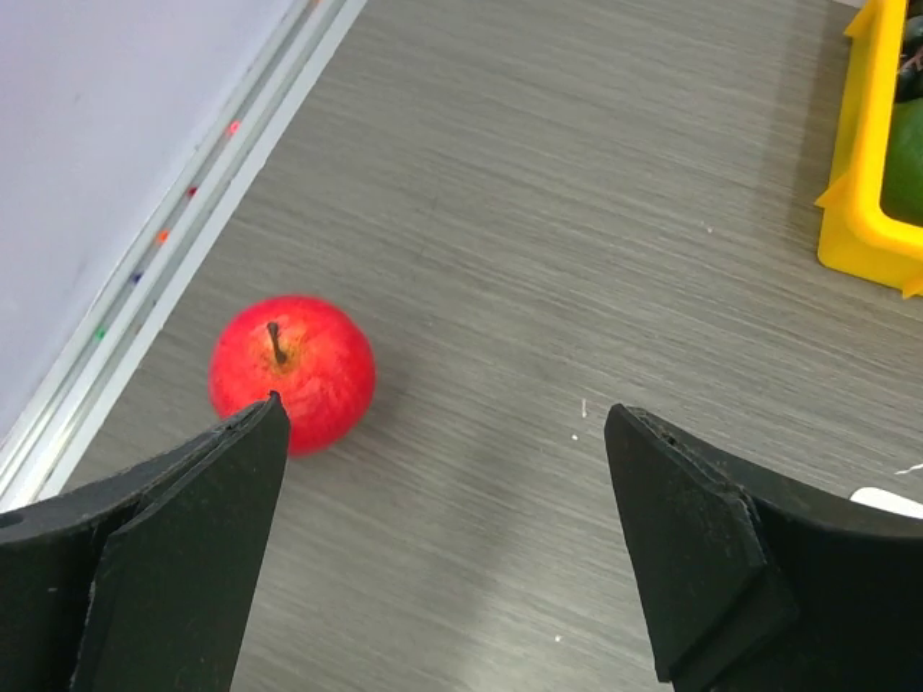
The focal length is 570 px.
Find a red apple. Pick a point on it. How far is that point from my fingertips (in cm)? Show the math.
Where the fingertips would meet: at (449, 418), depth: about 14.9 cm
Red apple: at (296, 346), depth: about 25.5 cm
Ahead = object depth - fingertip depth = 25.5 - 14.9 = 10.6 cm
Right of the fingertips: about -7.1 cm
Down from the fingertips: about -1.9 cm
Distance = sqrt(ahead^2 + right^2 + down^2) = sqrt(10.6^2 + (-7.1)^2 + (-1.9)^2) = 12.9 cm
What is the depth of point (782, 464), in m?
0.310
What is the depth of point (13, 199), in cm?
28.7
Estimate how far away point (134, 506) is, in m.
0.080
